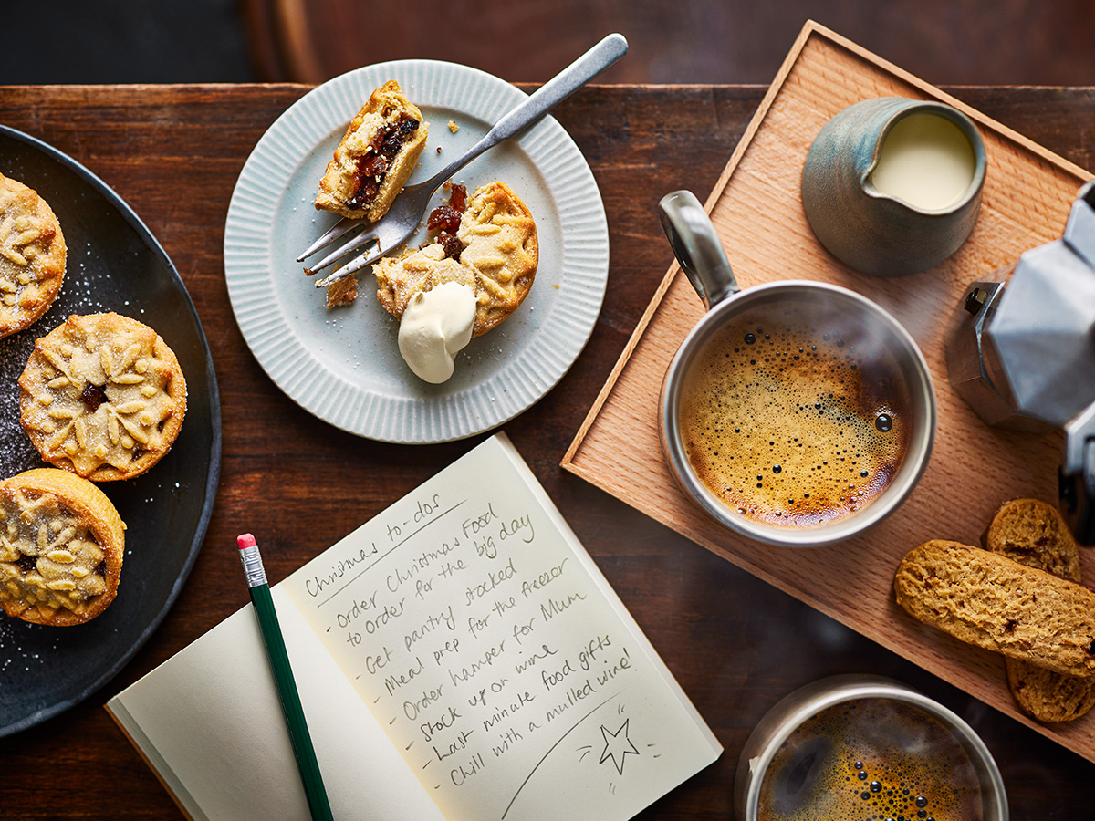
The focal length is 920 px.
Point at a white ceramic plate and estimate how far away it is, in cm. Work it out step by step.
Position in the image: (362, 329)
Edge pixels: (228, 290), (606, 234)
Span in pixels = sqrt((606 - 228)^2 + (290 - 234)^2) = 382 px
Actual span: about 15.9 cm
Depth = focal length * actual span / span in pixels = 920 * 15.9 / 382 = 38.3 cm
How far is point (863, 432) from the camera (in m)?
0.336
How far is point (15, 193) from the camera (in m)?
0.377
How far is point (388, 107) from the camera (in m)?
0.373
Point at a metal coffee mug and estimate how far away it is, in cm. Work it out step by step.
Position in the image: (803, 296)
Edge pixels: (662, 201), (881, 515)
Span in pixels = sqrt((881 - 662)^2 + (515 - 201)^2) = 383 px
Actual span: about 13.0 cm
Depth = focal length * actual span / span in pixels = 920 * 13.0 / 383 = 31.2 cm
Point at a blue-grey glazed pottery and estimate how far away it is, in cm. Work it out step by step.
Position in the image: (877, 207)
Edge pixels: (844, 109), (930, 266)
Span in pixels = sqrt((930 - 844)^2 + (266 - 109)^2) = 179 px
Actual span: about 6.4 cm
Depth = focal length * actual span / span in pixels = 920 * 6.4 / 179 = 32.9 cm
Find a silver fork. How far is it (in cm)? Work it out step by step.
Position in the image: (422, 192)
Edge pixels: (310, 274), (622, 37)
Span in pixels = sqrt((622 - 310)^2 + (274 - 37)^2) = 392 px
Actual span: about 16.2 cm
Depth = focal length * actual span / span in pixels = 920 * 16.2 / 392 = 38.0 cm
